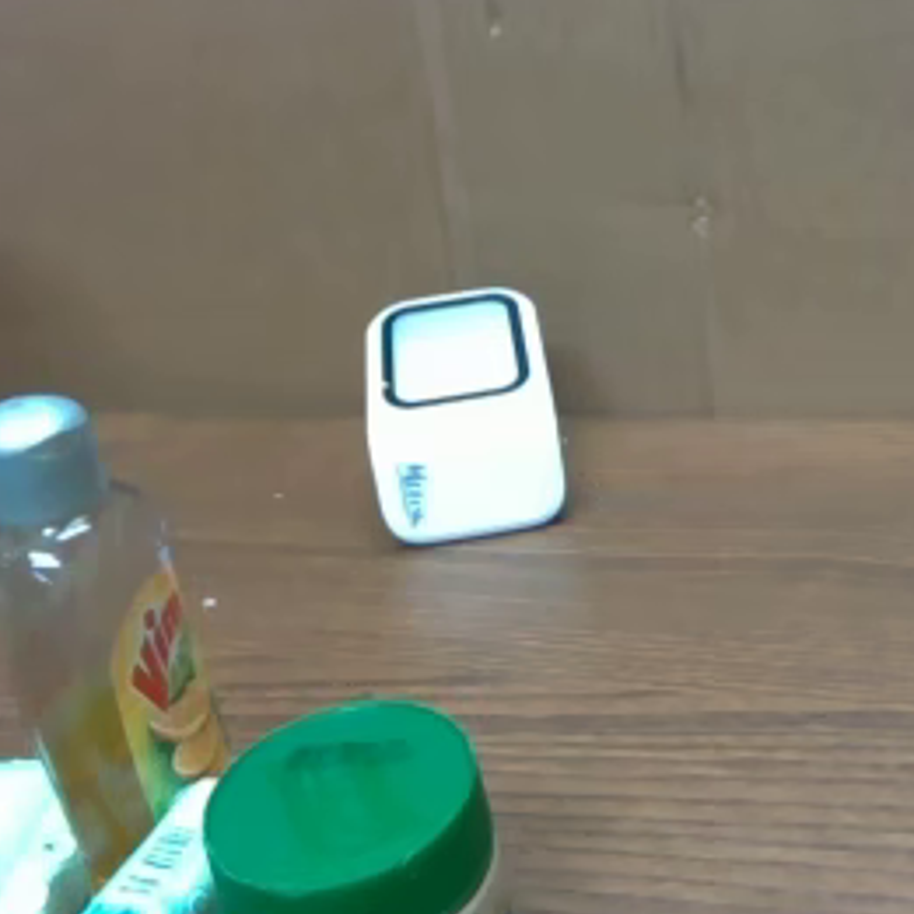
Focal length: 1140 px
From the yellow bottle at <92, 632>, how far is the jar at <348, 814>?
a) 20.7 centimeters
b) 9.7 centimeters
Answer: b
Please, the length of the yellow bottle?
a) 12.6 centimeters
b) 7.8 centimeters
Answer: a
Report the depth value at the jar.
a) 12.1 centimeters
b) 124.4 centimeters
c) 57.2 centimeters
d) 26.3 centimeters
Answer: d
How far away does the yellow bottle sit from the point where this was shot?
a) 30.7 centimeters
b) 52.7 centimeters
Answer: a
